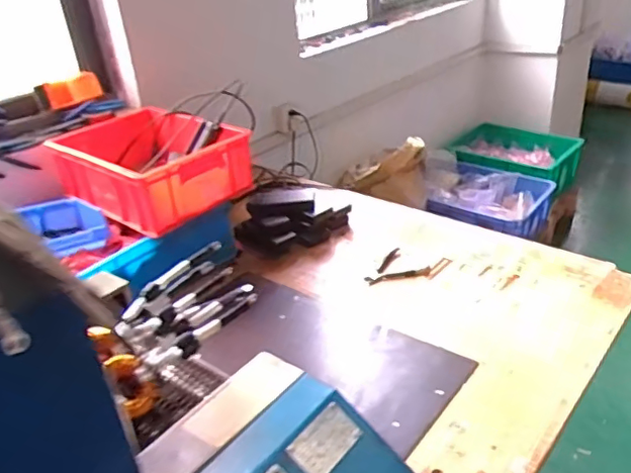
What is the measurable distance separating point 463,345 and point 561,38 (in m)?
2.00

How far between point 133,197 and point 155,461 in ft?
1.96

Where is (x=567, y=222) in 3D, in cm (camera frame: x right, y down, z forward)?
(118.9, -6.4, 269.2)

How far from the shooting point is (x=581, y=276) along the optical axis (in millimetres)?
1168

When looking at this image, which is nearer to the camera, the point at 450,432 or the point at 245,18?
the point at 450,432

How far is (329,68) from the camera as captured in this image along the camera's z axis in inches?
75.24

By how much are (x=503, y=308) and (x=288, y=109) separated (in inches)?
39.17

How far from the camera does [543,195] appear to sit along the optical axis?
224.9cm

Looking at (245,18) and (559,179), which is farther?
(559,179)

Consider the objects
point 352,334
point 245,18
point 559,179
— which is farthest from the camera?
point 559,179

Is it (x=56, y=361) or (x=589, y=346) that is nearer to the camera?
(x=56, y=361)

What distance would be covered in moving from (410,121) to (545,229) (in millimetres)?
722

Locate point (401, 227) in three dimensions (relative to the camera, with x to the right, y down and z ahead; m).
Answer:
(0.209, -0.021, 1.377)

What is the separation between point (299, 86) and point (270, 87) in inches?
4.87

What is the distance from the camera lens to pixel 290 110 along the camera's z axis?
1.82 m

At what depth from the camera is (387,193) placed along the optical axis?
197.0 centimetres

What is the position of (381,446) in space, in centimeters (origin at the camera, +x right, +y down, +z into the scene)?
(7.4, 23.6, 64.1)

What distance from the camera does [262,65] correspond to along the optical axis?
5.518 feet

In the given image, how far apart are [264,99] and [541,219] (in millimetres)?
1268

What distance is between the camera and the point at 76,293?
1.195ft

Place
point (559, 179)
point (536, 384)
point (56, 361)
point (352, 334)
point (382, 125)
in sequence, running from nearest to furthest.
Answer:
point (56, 361)
point (536, 384)
point (352, 334)
point (382, 125)
point (559, 179)

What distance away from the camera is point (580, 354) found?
991 mm

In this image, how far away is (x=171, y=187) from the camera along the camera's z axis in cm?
110.5
